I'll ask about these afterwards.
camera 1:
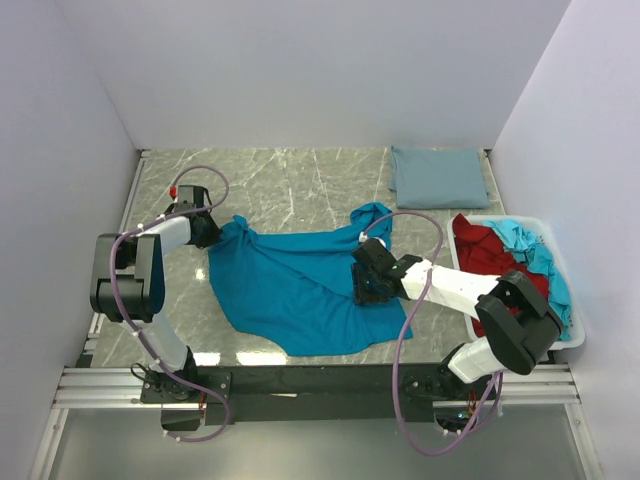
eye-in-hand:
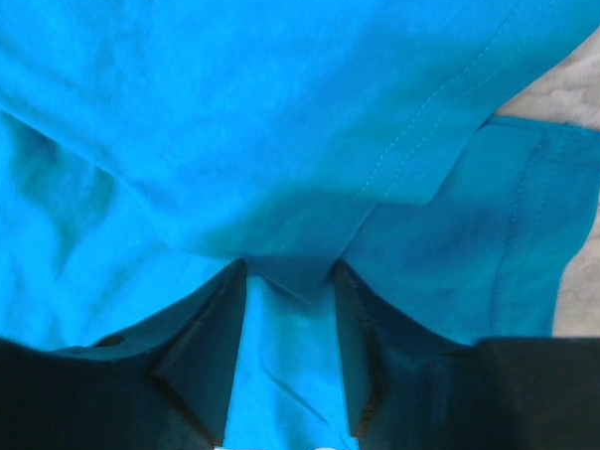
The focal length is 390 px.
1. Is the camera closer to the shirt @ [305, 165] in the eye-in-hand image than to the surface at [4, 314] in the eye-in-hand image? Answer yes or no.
yes
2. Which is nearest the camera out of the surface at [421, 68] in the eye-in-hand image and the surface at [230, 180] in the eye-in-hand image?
the surface at [421, 68] in the eye-in-hand image
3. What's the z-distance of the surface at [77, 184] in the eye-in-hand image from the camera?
about 15.1 cm
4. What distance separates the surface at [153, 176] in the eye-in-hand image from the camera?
about 13.8 cm
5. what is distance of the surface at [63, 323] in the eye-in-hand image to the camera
about 19.0 cm
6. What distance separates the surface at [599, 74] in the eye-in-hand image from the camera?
about 10.5 cm
